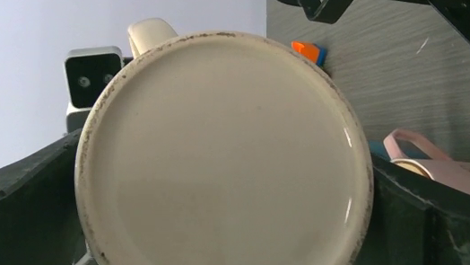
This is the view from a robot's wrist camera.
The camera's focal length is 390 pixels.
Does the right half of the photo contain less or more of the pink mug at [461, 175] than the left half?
More
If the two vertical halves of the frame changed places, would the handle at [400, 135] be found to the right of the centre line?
No
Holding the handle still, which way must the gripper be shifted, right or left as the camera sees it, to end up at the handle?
Right
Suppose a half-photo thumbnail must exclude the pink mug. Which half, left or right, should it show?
Left
